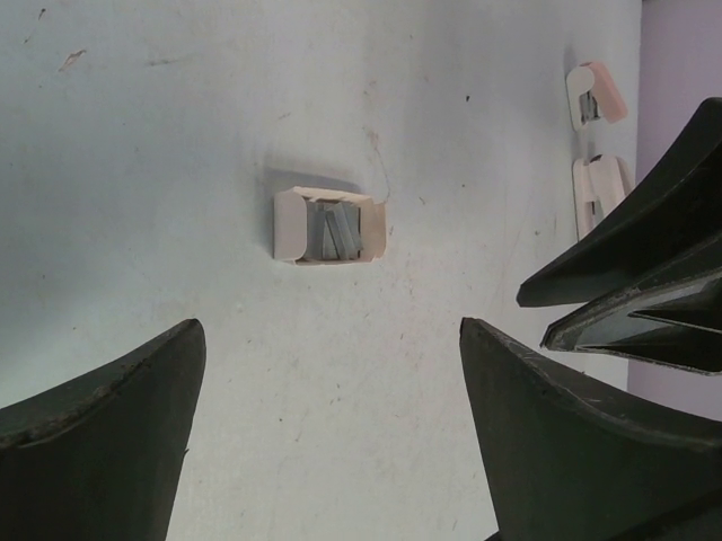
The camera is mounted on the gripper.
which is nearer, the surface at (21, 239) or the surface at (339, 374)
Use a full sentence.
Of the surface at (21, 239) and the surface at (339, 374), nearest the camera position is the surface at (21, 239).
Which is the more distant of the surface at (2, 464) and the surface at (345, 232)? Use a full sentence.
Of the surface at (2, 464) and the surface at (345, 232), the one farther from the camera is the surface at (345, 232).
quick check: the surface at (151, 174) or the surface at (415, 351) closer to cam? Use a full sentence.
Between the surface at (415, 351) and the surface at (151, 174), the nearer to the camera turns out to be the surface at (151, 174).
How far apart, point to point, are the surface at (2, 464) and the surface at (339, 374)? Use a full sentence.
The surface at (339, 374) lies at a distance from the surface at (2, 464) of about 8in.
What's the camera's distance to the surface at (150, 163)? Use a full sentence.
The picture puts the surface at (150, 163) at a depth of 7in.
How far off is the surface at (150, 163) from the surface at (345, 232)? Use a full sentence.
The segment joining the surface at (345, 232) and the surface at (150, 163) has a length of 4in.
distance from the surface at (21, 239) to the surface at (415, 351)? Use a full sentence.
distance from the surface at (21, 239) to the surface at (415, 351) is roughly 9in
